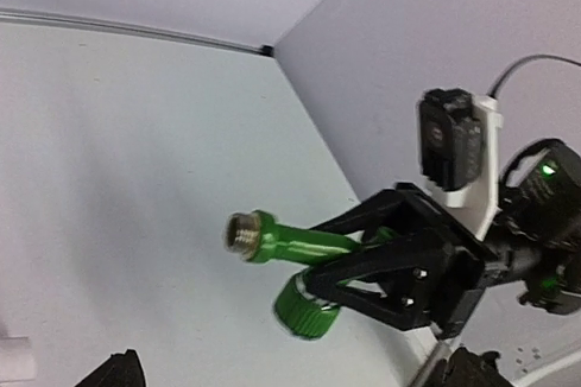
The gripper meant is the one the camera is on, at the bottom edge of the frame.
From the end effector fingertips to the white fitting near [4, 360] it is 25.1 cm.
